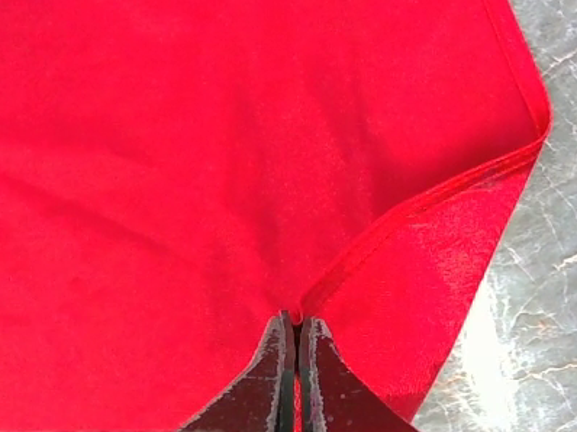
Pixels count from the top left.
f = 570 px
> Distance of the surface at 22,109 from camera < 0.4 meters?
yes
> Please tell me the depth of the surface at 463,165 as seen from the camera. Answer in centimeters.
21.4 centimeters
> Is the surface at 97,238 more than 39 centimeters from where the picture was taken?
no
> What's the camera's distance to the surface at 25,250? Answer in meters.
0.249 meters
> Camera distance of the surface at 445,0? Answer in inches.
8.5 inches
